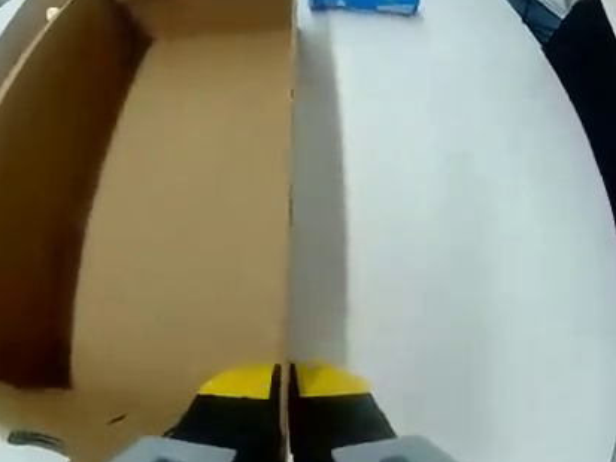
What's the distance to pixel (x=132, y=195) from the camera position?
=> approx. 6.6 in
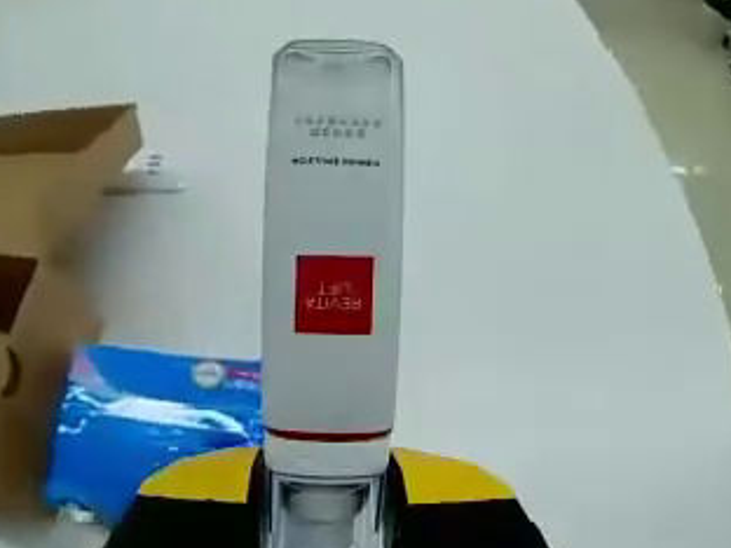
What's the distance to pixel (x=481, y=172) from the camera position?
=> approx. 16.1 in
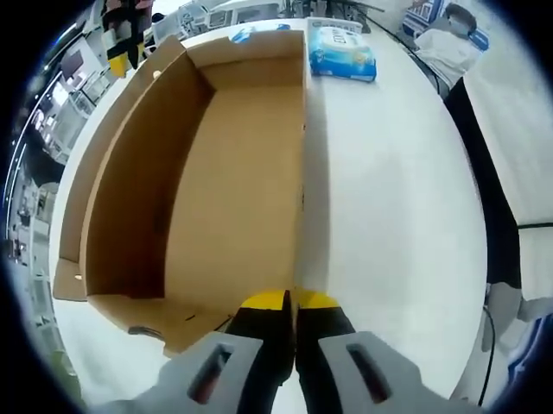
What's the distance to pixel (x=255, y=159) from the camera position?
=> approx. 6.9 in
